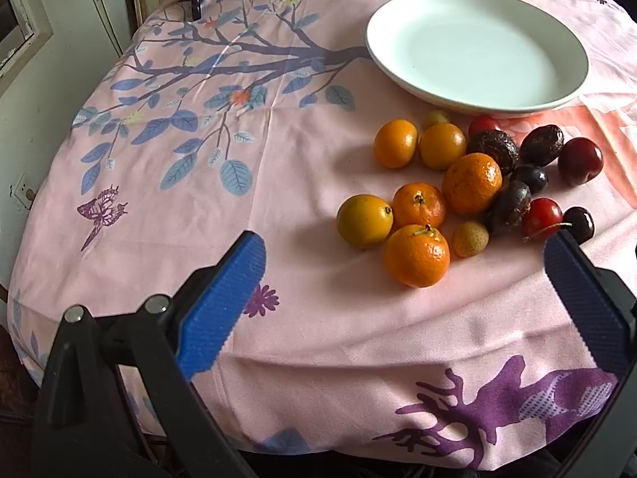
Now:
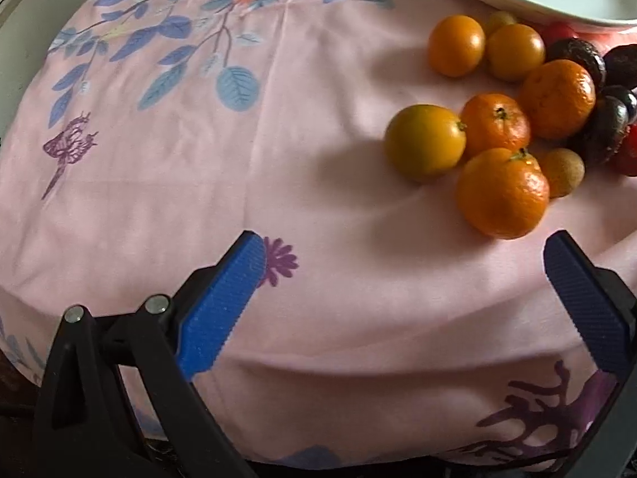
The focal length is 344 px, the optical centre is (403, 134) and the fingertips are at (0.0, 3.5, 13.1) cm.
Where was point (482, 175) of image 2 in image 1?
[396, 245]
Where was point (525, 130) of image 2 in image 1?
[439, 210]
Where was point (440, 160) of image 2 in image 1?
[372, 234]
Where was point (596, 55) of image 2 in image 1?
[508, 143]
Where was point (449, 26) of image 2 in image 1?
[389, 129]
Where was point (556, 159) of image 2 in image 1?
[463, 230]
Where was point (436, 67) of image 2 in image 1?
[381, 162]
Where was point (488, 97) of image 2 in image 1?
[411, 187]
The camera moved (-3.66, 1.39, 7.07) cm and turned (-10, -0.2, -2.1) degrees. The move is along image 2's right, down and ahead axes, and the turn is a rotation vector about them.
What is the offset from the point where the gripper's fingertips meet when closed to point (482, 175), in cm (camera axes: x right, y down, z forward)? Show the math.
In image 1: (396, 245)
Lens distortion: small
Without the rotation = (396, 245) rotated by (10, 0.2, 2.1) degrees = (395, 181)
Disparity in x = 395 − 482 = -87 px
Pixels from centre = 395 − 403 = -8 px
Depth = (focal length × move right − pixels from centre × move ahead) / disparity = (344 × (-3.66) − (-8) × 7.07) / (-87) = (-1259.04 − (-56.56)) / (-87) = -1202.48 / (-87) = 13.8 cm
Right of the camera = (x − centre x) × depth / focal length = (482 − 403) × 13.8 / 344 = 3.2 cm
Down from the camera = (y − centre y) × depth / focal length = (175 − 134) × 13.8 / 344 = 1.6 cm
From the fingertips = (right, down, depth) − fingertips = (3.2, 1.6, 13.8) − (0.0, 3.5, 13.1) = (3.2, -1.9, 0.7) cm
Is that point where the fingertips would close? maybe
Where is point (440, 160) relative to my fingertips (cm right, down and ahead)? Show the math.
In image 1: (372, 234)
Lens distortion: small
Without the rotation = (372, 234) rotated by (10, 0.2, 2.1) degrees = (372, 170)
Disparity in x = 372 − 440 = -68 px
Pixels from centre = 372 − 403 = -31 px
Depth = (focal length × move right − pixels from centre × move ahead) / disparity = (344 × (-3.66) − (-31) × 7.07) / (-68) = (-1259.04 − (-219.17)) / (-68) = -1039.87 / (-68) = 15.3 cm
Right of the camera = (x − centre x) × depth / focal length = (440 − 403) × 15.3 / 344 = 1.6 cm
Down from the camera = (y − centre y) × depth / focal length = (160 − 134) × 15.3 / 344 = 1.2 cm
From the fingertips = (right, down, depth) − fingertips = (1.6, 1.2, 15.3) − (0.0, 3.5, 13.1) = (1.6, -2.3, 2.2) cm
Is that point where the fingertips would close? no
